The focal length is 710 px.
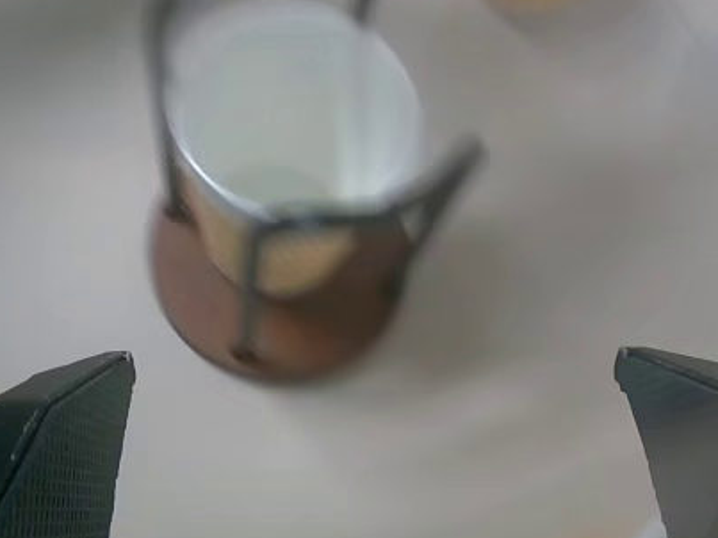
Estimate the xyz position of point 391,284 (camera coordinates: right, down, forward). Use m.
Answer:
(0.013, 0.007, 0.295)

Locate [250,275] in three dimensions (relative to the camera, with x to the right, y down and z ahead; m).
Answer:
(-0.035, 0.002, 0.224)

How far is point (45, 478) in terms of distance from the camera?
6.9cm

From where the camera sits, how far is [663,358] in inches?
3.80

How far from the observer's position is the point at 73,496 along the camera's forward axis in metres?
0.076

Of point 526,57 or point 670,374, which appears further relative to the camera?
point 526,57

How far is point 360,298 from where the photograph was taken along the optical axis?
0.290 meters

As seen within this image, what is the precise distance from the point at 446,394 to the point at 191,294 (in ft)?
0.362

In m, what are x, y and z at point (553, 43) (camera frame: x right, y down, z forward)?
(0.098, -0.114, 0.370)

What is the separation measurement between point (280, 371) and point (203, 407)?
1.28 inches

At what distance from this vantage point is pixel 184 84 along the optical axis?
0.208 meters

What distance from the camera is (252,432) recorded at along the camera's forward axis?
26.6 centimetres

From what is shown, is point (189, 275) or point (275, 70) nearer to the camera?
point (275, 70)

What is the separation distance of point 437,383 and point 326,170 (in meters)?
0.097

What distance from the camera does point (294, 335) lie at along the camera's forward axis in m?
0.279

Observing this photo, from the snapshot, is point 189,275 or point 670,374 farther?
point 189,275

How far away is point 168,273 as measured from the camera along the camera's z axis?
0.912 ft

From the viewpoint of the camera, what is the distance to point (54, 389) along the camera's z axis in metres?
0.077

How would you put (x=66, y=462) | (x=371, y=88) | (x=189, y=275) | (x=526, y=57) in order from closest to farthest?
1. (x=66, y=462)
2. (x=371, y=88)
3. (x=189, y=275)
4. (x=526, y=57)

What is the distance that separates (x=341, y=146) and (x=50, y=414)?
189mm

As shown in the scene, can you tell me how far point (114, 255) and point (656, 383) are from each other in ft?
0.759

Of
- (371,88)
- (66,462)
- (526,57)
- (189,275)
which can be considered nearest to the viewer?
(66,462)

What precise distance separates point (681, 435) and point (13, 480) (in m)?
0.077
